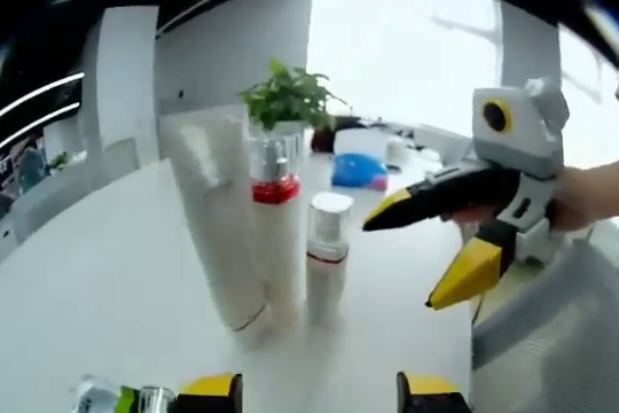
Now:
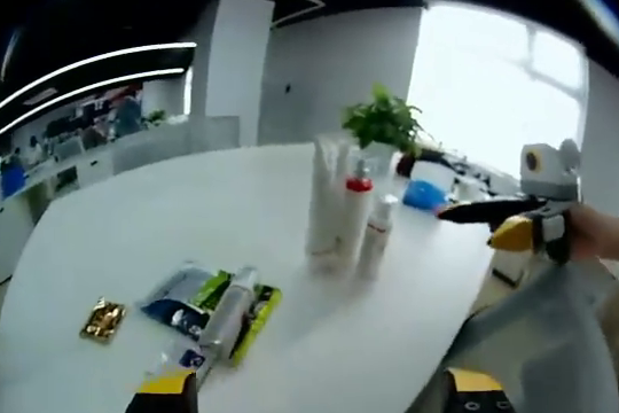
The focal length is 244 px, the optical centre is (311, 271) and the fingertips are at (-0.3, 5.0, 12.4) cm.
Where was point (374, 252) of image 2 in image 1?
[330, 291]
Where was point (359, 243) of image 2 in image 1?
[300, 280]
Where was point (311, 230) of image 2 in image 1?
[217, 293]
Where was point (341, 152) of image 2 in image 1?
[222, 139]
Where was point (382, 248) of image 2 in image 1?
[341, 284]
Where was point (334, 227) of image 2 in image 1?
[255, 273]
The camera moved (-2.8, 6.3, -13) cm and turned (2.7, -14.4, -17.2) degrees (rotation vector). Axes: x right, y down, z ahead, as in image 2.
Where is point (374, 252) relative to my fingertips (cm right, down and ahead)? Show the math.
Match in image 1: (330, 291)
Lens distortion: small
Corrected for the turn = (330, 291) rotated by (-2.7, 14.4, 17.2) degrees = (385, 318)
Shift in y = 318 - 252 = 66 px
Pixels from centre = 318 - 271 = 47 px
Depth = (focal length * move down - pixels from centre * move ahead) / shift = (244 * 6.3 - 47 * (-13)) / 66 = (1537.2 - (-611)) / 66 = 2148.2 / 66 = 32.5 cm
Right of the camera ~ 8.6 cm
Down from the camera ~ -2.5 cm
From the fingertips = (right, down, depth) - fingertips = (8.6, -2.5, 32.5) - (-0.3, 5.0, 12.4) = (8.9, -7.5, 20.1) cm
Is that point where the fingertips would close? no
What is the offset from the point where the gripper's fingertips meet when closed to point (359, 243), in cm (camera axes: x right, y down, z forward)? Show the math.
Match in image 1: (300, 280)
Lens distortion: small
Corrected for the turn = (300, 280) rotated by (-2.7, 14.4, 17.2) degrees = (357, 297)
Shift in y = 297 - 243 = 54 px
Pixels from centre = 297 - 271 = 26 px
Depth = (focal length * move down - pixels from centre * move ahead) / shift = (244 * 6.3 - 26 * (-13)) / 54 = (1537.2 - (-338)) / 54 = 1875.2 / 54 = 34.7 cm
Right of the camera ~ 7.0 cm
Down from the camera ~ -4.0 cm
From the fingertips = (right, down, depth) - fingertips = (7.0, -4.0, 34.7) - (-0.3, 5.0, 12.4) = (7.3, -9.0, 22.3) cm
Is that point where the fingertips would close? no
